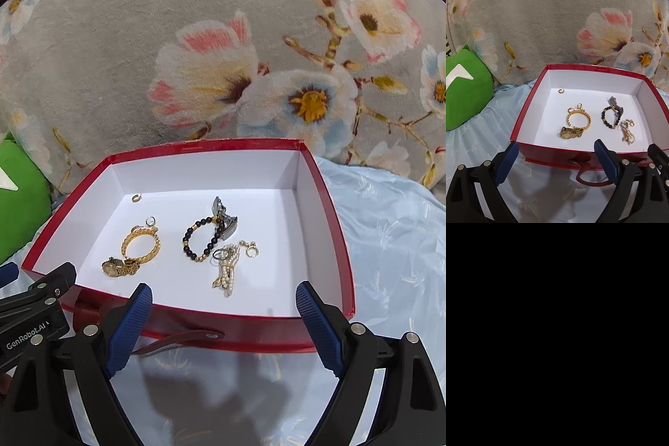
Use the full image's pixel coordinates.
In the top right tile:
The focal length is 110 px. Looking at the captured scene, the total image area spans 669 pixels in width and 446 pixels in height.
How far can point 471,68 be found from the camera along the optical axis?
0.870ft

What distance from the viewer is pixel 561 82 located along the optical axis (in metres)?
0.33

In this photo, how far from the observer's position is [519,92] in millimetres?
321

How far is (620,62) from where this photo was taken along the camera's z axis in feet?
0.97

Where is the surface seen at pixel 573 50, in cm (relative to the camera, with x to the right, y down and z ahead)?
(5.1, -19.1, 28.9)

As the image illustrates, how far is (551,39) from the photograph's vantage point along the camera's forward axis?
10.35 inches

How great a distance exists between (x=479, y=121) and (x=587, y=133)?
1.056ft

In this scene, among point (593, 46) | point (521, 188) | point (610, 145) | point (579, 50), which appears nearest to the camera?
point (521, 188)

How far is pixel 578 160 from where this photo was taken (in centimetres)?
14.1

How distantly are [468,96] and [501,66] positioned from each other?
0.536ft

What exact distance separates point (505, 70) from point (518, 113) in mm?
192

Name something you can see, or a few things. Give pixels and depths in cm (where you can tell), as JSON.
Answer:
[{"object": "bead bracelet", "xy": [606, 118]}, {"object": "floral blanket", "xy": [547, 34], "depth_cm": 24.8}, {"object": "box", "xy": [662, 109]}, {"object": "gold watch", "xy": [570, 134], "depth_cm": 22.4}, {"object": "green cushion", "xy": [456, 96]}]

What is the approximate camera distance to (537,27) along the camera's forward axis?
0.23 metres

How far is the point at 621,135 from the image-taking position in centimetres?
21.9

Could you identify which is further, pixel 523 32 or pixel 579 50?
pixel 579 50

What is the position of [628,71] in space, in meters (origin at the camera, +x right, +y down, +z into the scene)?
(0.213, -0.119, 0.249)

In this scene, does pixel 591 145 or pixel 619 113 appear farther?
pixel 619 113

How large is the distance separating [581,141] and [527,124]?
12.1 centimetres
